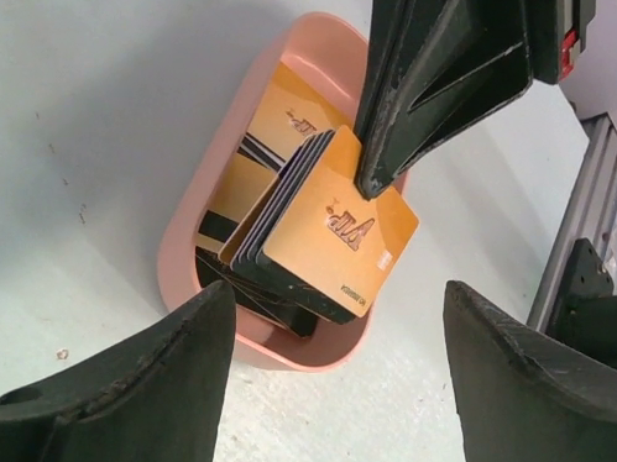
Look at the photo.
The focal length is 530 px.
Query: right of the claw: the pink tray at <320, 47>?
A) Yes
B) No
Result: B)
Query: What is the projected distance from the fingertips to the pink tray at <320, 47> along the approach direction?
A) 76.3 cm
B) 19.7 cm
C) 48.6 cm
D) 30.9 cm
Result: B)
